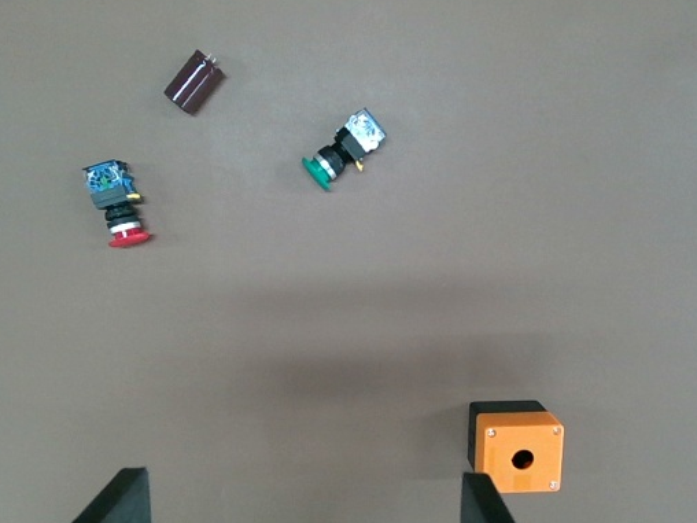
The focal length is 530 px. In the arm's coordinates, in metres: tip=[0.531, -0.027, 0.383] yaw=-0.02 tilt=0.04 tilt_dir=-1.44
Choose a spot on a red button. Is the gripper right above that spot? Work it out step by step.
Red button: at (115, 205)
Going straight down, the gripper lands at: (328, 288)
Gap right in the picture ≈ -0.200 m
Gap up in the picture ≈ 0.087 m
Picture right, in the arm's axes = (cos(yaw), sin(yaw)) = (cos(-0.02), sin(-0.02)) = (1.000, -0.020)
Picture up, in the arm's axes = (-sin(yaw), cos(yaw)) = (0.020, 1.000)
Move = gap right * picture right + gap up * picture up = -0.200 * (1.000, -0.020) + 0.087 * (0.020, 1.000) = (-0.198, 0.091) m
New position = tip + move = (0.531, -0.027) + (-0.198, 0.091) = (0.333, 0.064) m
Distance to move = sqrt((-0.198)^2 + 0.091^2) = 0.218 m
Lined up (within 0.02 m)? 0.218 >= 0.02, so no
